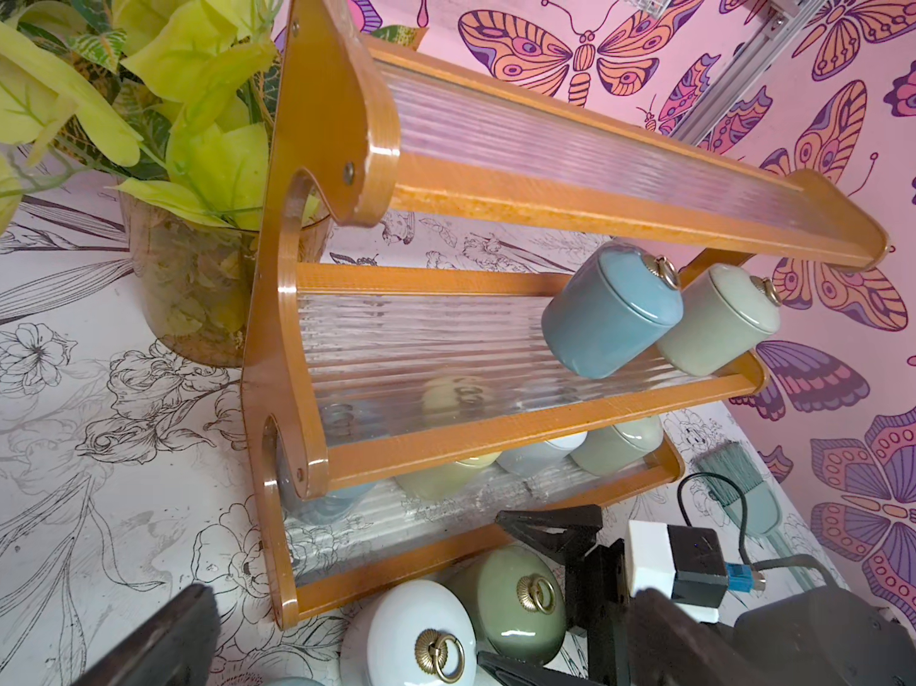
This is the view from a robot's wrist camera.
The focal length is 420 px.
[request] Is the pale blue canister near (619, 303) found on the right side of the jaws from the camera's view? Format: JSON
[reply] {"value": true}
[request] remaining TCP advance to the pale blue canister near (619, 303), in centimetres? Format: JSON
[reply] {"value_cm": 21.4}
